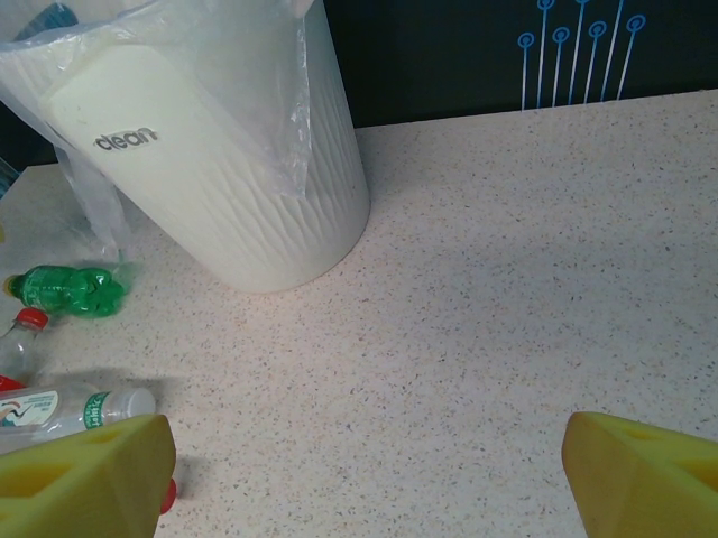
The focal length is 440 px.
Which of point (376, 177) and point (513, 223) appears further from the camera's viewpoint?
point (376, 177)

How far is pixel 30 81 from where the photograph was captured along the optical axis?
271 mm

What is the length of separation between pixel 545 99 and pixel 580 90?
1.57 inches

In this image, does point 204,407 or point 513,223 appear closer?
point 204,407

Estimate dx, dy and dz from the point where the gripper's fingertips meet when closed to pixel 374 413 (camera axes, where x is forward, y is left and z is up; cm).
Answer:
(29.2, -1.0, -8.8)

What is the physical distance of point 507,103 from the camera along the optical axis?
56.3cm

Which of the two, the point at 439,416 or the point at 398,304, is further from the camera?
the point at 398,304

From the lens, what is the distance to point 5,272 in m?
0.641

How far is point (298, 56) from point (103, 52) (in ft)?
0.398

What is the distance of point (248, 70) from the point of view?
283mm

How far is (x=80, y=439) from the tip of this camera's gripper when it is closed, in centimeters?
5.4

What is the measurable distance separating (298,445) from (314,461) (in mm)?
21

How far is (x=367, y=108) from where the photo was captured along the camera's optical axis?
60.1cm

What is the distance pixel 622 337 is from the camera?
36.8 cm

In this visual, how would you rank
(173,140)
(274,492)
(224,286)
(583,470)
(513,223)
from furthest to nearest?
1. (224,286)
2. (513,223)
3. (274,492)
4. (173,140)
5. (583,470)

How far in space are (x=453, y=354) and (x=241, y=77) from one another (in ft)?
0.922

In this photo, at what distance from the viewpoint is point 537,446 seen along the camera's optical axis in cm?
33.7

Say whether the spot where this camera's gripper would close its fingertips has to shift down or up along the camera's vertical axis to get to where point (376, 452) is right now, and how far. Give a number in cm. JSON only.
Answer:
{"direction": "down", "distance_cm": 11.5}

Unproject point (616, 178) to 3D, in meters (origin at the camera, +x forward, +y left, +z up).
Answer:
(0.461, -0.271, 0.100)

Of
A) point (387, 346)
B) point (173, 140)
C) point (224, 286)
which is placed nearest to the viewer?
point (173, 140)

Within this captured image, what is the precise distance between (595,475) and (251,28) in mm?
294

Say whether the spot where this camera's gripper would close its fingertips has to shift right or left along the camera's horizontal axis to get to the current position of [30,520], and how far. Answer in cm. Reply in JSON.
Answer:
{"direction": "left", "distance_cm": 4.3}

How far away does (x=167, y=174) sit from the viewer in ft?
1.074

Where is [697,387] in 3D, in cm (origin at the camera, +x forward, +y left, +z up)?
(33.3, -25.8, -8.7)

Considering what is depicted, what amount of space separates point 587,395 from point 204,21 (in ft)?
1.242

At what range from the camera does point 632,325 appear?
371 mm

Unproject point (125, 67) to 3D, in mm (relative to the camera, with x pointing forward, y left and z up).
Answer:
(255, 138, 121)
